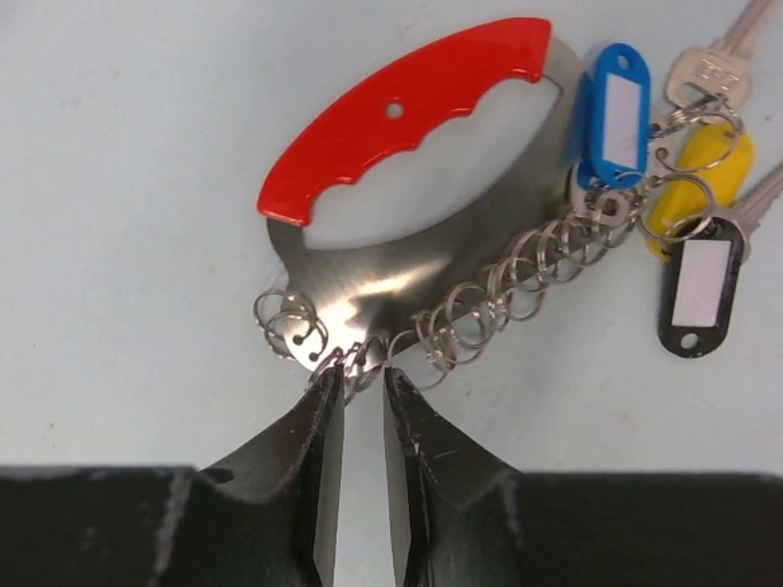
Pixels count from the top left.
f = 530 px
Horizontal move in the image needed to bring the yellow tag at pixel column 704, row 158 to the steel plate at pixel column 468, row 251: left.
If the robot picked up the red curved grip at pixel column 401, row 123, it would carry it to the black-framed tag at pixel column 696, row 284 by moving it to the right in the frame.
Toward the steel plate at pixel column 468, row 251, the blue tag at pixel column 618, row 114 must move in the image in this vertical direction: down.
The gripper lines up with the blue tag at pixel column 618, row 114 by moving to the right.
